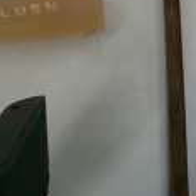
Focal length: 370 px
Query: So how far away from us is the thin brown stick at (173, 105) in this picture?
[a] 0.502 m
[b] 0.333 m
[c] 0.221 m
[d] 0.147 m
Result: [d]
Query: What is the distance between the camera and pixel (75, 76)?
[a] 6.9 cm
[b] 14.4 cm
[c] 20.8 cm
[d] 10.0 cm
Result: [b]
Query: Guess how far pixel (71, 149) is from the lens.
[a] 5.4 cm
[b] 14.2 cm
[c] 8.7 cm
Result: [b]
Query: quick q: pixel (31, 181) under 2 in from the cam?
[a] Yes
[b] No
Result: [b]
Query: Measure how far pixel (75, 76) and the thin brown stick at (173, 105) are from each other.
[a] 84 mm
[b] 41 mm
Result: [b]
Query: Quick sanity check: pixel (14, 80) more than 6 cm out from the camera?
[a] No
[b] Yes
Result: [b]
